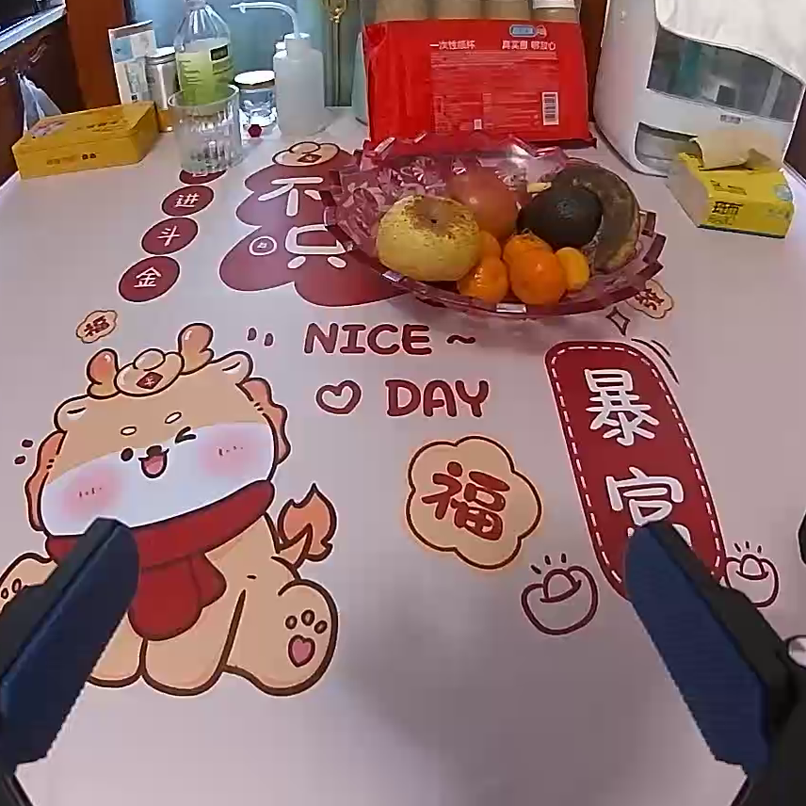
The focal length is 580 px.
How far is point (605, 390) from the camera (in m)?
0.392
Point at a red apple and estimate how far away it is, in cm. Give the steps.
Location: (480, 188)
Edge pixels: (461, 172), (514, 225)
Span in the image = sqrt((514 - 461)^2 + (225 - 172)^2) = 75 px
Real span: about 6.5 cm
Distance from the camera = focal length * real span / span in the image = 580 * 6.5 / 75 = 50.3 cm
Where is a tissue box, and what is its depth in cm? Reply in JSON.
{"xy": [742, 201], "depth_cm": 52.5}
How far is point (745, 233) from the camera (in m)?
0.557
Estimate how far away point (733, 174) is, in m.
0.542
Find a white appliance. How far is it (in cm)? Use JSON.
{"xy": [668, 86], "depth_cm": 54.6}
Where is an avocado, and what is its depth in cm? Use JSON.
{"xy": [564, 214], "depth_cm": 44.5}
